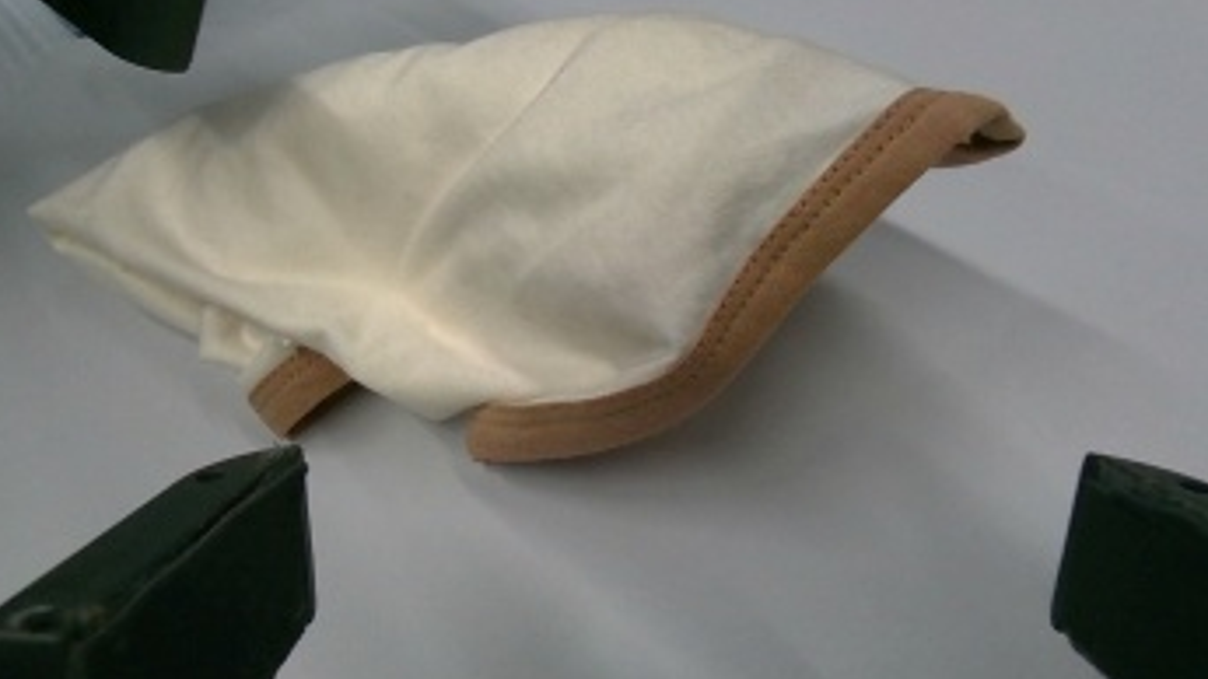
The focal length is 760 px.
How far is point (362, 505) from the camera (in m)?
0.165
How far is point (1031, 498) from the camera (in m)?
0.147
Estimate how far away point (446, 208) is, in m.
0.154
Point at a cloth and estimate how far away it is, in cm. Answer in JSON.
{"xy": [512, 222], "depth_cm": 14.4}
